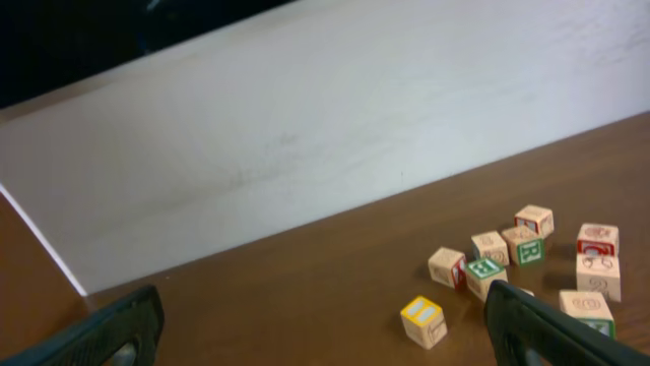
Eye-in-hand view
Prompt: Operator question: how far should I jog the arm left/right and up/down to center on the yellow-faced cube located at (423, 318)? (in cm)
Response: right: 9.3 centimetres, then down: 18.0 centimetres

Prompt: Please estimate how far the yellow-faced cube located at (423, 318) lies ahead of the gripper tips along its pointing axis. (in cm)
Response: 15.4 centimetres

